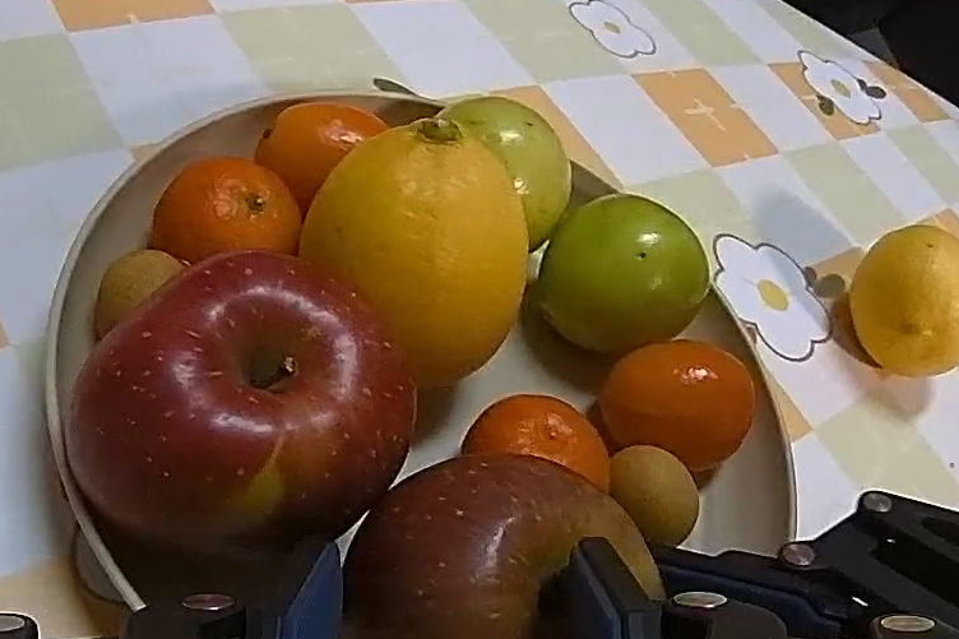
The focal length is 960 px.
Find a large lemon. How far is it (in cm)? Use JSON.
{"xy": [418, 253], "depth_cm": 20.2}
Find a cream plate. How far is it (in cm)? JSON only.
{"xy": [763, 482], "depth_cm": 25.7}
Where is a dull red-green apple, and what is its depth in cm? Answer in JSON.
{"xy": [469, 610], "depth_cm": 14.7}
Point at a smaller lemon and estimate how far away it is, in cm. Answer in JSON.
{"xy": [922, 300], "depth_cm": 31.0}
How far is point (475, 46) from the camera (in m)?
0.36
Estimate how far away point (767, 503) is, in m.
0.25
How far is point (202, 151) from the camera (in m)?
0.24
